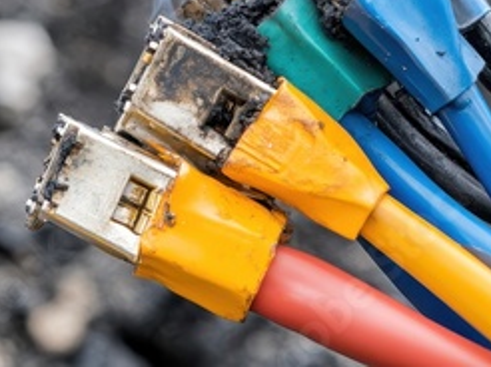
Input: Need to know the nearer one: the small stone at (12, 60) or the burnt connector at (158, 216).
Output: the burnt connector
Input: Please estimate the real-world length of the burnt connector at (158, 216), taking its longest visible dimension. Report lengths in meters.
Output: 0.032 m
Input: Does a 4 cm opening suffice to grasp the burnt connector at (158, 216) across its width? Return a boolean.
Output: true
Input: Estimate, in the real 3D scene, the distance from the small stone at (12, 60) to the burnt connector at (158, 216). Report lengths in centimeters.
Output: 6.8 cm
